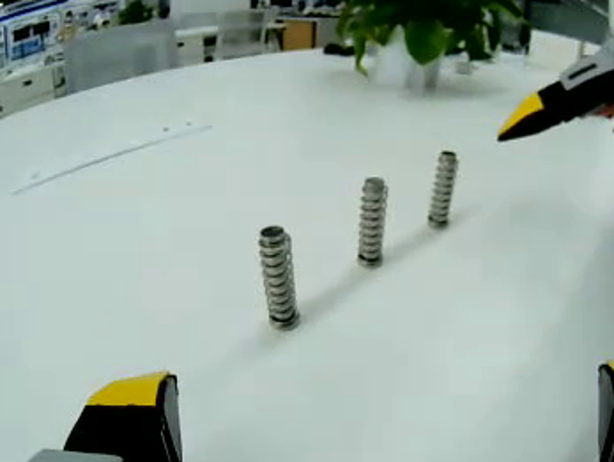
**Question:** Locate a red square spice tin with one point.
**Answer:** I can't see the red square spice tin here.

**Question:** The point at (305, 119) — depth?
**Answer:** approximately 50.7 centimetres

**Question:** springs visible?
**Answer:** yep

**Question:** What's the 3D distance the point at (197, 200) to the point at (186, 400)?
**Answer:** approximately 19.6 centimetres

